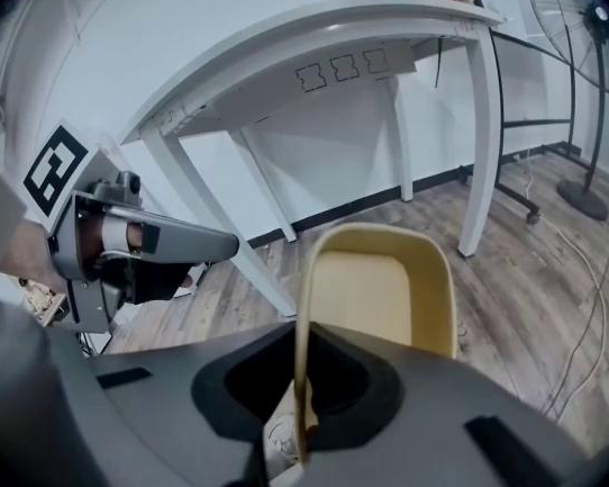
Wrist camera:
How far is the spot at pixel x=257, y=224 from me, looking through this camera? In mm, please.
Approximately 1058 mm
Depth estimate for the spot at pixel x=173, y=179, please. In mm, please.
Approximately 306 mm
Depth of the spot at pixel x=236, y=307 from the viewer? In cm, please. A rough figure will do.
Approximately 81 cm
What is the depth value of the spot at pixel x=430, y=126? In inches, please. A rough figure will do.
Approximately 27 in
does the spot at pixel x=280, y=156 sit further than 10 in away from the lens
Yes
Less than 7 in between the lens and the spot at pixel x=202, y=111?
No
